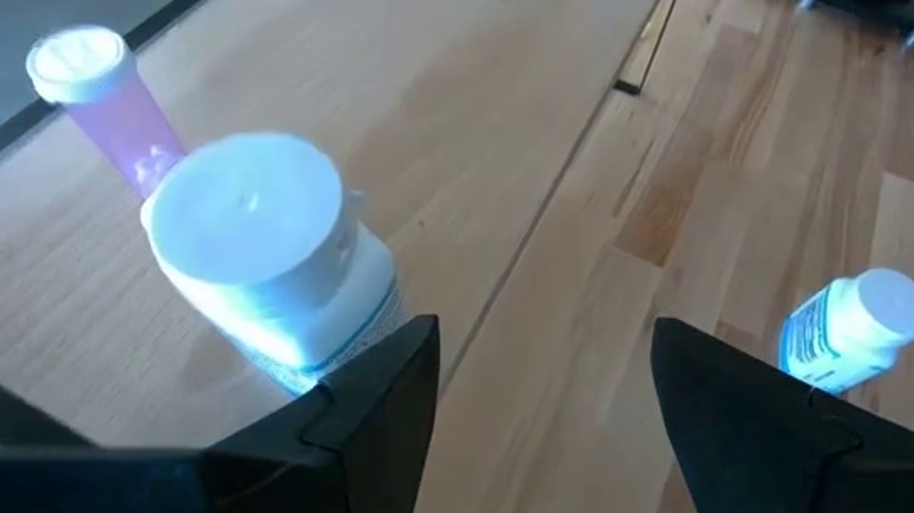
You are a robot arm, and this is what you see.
What's the planar correction from the current tool axis to the white cap at pixel [80, 60]?
a: 13.7cm to the right, then 5.3cm up b: 13.7cm to the left, then 5.3cm up c: 13.7cm to the left, then 5.3cm down d: 13.7cm to the right, then 5.3cm down
Answer: b
From the fingertips, how far forward (along the gripper axis) is the white bottle at pixel [865, 317]?
a: 9.0cm b: 25.9cm c: 15.2cm
Answer: c
Advance the TCP 3cm along its approach direction: would it remain short of the white cap at pixel [80, 60]?
a: Yes b: No
Answer: a
Relative to my gripper, is the white bottle at pixel [865, 317] on the left or the right?
a: left b: right
Answer: b
